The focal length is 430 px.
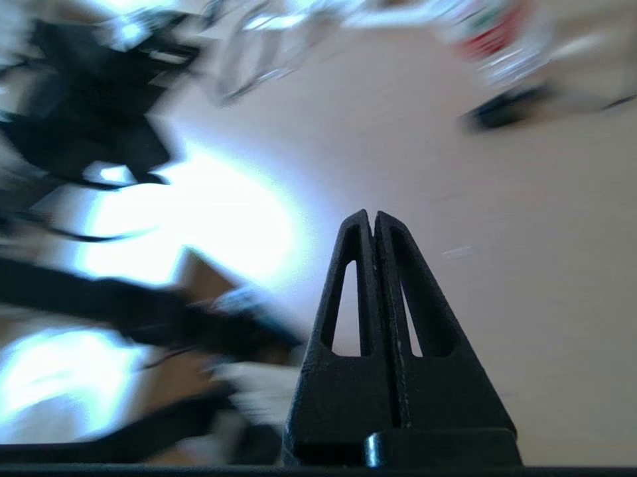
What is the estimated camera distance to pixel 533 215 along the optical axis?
36.6 centimetres

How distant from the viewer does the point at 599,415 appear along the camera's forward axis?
0.324 m

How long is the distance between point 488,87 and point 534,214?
0.450ft

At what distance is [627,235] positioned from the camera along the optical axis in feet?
1.032

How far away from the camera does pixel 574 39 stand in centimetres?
36.0

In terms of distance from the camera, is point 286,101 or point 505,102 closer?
point 505,102

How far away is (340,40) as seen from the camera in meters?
0.579

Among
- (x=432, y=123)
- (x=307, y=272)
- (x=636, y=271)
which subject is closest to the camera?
(x=636, y=271)

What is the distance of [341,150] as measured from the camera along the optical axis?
550mm

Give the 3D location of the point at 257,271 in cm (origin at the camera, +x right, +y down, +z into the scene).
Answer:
(-9.0, 4.9, 64.3)

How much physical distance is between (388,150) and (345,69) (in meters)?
0.147

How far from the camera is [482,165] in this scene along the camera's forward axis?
16.00 inches

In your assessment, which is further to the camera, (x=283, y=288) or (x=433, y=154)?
(x=283, y=288)

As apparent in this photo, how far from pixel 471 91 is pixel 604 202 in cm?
17.1

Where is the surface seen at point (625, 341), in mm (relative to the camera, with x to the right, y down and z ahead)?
(234, 79, 316)

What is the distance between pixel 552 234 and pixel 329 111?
33.3cm

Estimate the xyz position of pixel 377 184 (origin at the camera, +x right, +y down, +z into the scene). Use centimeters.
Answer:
(6.8, -6.3, 49.9)

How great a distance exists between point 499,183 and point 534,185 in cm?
3.2

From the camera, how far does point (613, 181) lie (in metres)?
0.325

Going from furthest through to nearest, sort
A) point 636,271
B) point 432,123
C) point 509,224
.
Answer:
point 432,123 → point 509,224 → point 636,271

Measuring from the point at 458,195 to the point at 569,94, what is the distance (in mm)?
128

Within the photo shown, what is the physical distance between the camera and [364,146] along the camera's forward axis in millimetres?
522
